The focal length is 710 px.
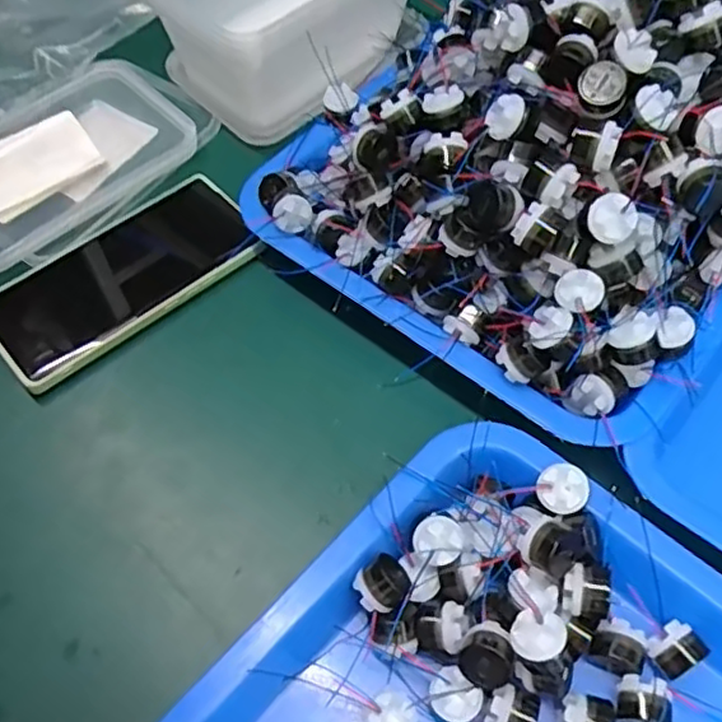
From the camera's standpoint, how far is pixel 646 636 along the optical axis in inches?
11.85

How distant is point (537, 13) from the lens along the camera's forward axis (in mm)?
369

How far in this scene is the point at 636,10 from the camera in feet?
1.152

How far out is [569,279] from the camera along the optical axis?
0.341m

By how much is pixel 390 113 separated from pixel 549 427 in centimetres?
18.8

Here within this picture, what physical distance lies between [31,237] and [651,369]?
0.352m

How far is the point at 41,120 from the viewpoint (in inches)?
18.61

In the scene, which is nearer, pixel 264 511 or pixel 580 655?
pixel 580 655

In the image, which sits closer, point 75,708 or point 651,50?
point 75,708

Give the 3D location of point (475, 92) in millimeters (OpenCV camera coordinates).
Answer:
(63, -147, 404)

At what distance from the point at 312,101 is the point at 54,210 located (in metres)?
0.178

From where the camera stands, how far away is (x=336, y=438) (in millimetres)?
368

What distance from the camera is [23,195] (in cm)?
43.4

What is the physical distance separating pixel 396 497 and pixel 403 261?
4.94 inches

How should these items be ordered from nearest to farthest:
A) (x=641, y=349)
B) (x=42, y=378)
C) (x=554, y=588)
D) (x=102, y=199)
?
(x=554, y=588) → (x=641, y=349) → (x=42, y=378) → (x=102, y=199)

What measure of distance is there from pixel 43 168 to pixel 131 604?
27.6 cm

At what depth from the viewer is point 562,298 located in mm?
340

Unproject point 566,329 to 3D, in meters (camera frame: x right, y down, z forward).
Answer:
(0.092, -0.014, 0.328)

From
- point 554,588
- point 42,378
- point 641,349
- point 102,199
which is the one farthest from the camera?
point 102,199

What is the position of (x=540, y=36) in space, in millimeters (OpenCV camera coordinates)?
(89, -161, 370)

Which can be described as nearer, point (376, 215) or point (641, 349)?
point (641, 349)

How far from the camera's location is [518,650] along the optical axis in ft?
0.910

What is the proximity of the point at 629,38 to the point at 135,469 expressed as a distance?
0.317 m
